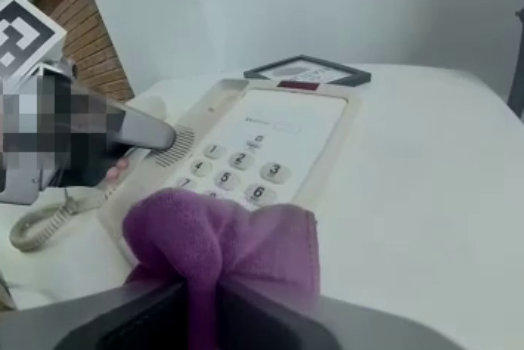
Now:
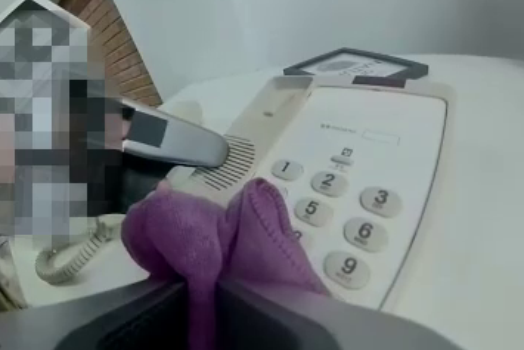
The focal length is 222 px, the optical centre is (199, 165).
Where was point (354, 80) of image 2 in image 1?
[280, 84]
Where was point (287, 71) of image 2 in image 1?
[246, 74]
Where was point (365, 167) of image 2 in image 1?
[271, 151]
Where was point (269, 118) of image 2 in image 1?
[211, 113]
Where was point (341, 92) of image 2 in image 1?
[268, 93]
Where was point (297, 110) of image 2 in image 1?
[231, 106]
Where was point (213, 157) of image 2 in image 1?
[164, 142]
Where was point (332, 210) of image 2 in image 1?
[240, 178]
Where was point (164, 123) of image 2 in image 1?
[122, 112]
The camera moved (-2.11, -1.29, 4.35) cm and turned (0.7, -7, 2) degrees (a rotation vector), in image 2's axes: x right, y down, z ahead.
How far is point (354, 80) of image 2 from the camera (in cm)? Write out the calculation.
In image 1: (280, 84)
Lens distortion: too large to triangulate
Depth ≈ 14.4 cm
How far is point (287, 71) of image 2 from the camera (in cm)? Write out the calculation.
In image 1: (246, 74)
Lens distortion: too large to triangulate
Depth ≈ 39.8 cm
